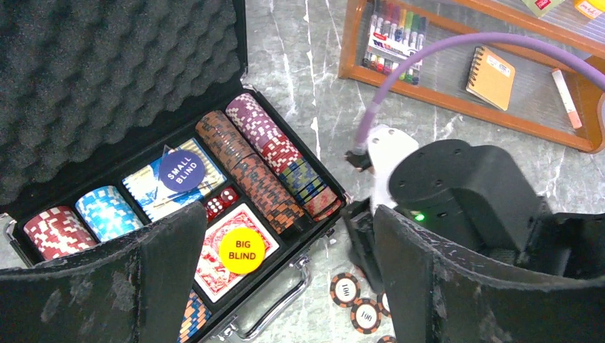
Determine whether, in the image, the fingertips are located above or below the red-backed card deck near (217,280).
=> The fingertips appear above the red-backed card deck near (217,280) in the image.
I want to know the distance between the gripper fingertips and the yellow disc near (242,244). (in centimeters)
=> My estimate: 20.0 cm.
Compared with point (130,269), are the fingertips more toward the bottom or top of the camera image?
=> The fingertips are nearer the top of the camera image than point (130,269).
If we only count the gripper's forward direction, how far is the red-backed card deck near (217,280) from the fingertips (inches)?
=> 1.4 in in the pointing direction.
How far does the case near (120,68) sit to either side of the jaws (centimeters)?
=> 15.8 cm left.
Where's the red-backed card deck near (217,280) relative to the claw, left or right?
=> Left.
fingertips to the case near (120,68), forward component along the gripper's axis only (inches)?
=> Something like 6.4 in.
